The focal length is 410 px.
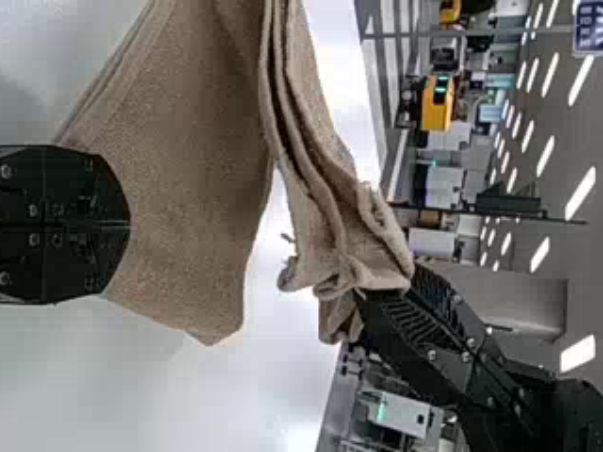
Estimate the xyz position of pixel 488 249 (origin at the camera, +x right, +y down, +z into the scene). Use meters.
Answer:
(3.205, 0.407, 7.316)

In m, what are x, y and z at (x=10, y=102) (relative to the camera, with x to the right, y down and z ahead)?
(-0.114, -0.048, 0.148)

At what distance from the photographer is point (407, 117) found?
604.3cm

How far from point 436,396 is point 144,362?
0.176 m

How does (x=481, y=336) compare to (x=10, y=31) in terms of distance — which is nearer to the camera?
(x=10, y=31)

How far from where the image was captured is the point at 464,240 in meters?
7.415

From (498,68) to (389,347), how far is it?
8.078 meters

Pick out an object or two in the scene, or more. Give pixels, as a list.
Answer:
- flat brown towel [187, 177]

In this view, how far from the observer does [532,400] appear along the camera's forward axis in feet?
0.816

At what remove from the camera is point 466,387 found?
0.713 feet

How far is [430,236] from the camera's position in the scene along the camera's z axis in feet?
22.436

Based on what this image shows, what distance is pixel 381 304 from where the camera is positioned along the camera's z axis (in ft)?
0.698

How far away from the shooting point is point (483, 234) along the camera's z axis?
7.355 m

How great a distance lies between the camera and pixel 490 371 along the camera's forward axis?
0.231 m

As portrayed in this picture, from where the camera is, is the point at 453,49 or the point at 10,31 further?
the point at 453,49

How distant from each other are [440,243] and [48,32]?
7.037 metres

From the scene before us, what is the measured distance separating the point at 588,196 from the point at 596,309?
1.297 meters

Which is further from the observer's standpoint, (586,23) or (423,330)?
(586,23)
